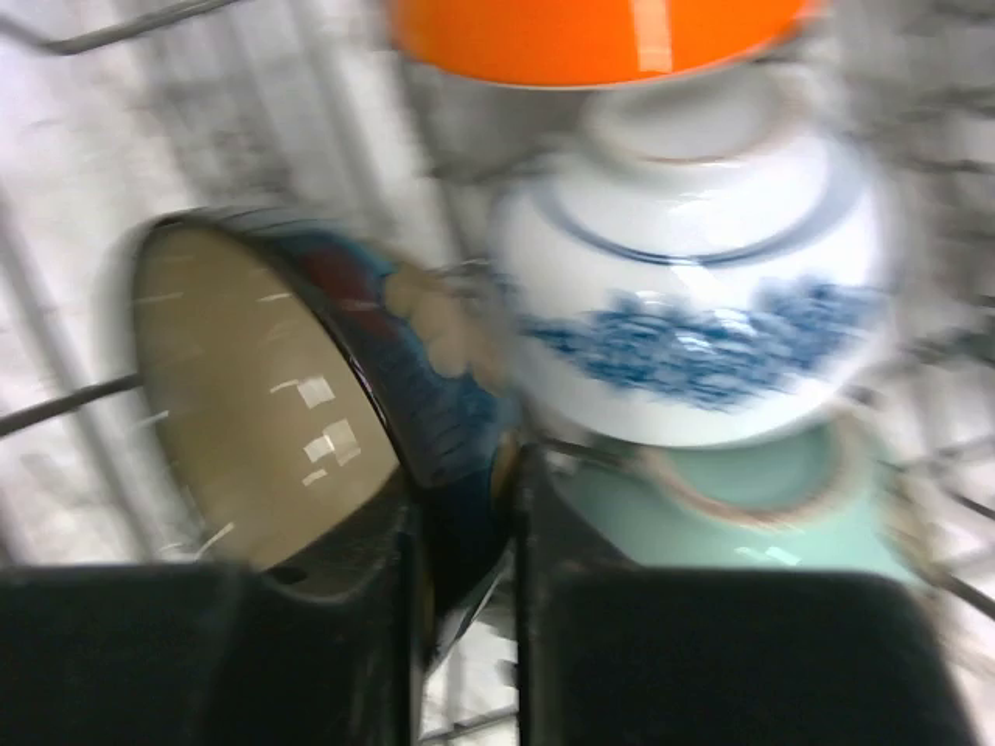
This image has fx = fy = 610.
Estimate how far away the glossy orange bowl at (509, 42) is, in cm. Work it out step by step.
Real size ≈ 8.3 cm
Edges: (398, 43), (767, 43)
Size in pixels = 767 − 398 = 369 px
Distance from the camera = focal length × real size ÷ size in pixels = 610 × 8.3 ÷ 369 = 13.7 cm
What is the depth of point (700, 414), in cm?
13.7
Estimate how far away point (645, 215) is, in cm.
12.8
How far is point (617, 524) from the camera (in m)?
0.154
